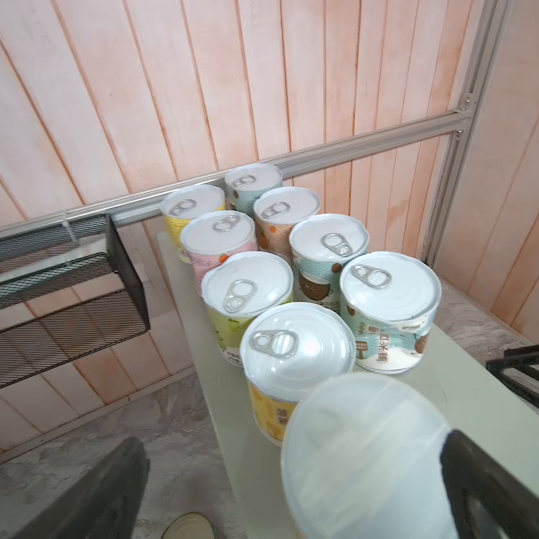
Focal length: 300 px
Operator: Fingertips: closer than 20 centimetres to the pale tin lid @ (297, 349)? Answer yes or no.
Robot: yes
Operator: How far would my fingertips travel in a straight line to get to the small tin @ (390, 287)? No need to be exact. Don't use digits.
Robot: seventeen centimetres
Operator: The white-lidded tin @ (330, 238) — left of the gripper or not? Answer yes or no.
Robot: no
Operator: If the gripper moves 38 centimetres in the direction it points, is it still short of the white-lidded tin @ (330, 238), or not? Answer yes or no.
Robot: no
